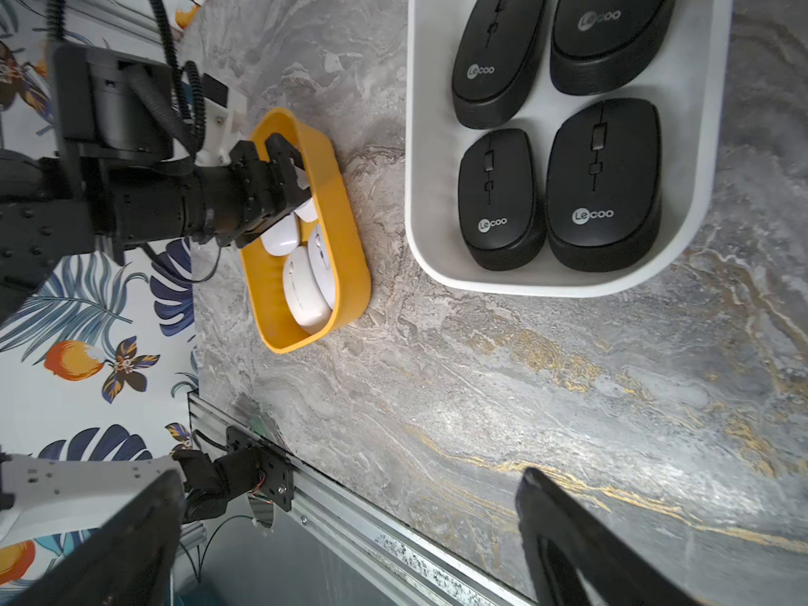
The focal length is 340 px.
left-right and up-down from the gripper's centerline to the white box at pixel [680, 81]:
right by 19cm; up by 10cm
offset to the black mouse at pixel [498, 53], gripper frame:
right by 10cm; up by 12cm; forward by 22cm
the yellow bin at pixel [283, 335] depth from viewpoint:
43cm
side offset from the fingertips to the yellow bin at pixel [283, 335]:
left by 9cm
the white box at pixel [680, 81] ahead of fingertips along the tool axis:
17cm
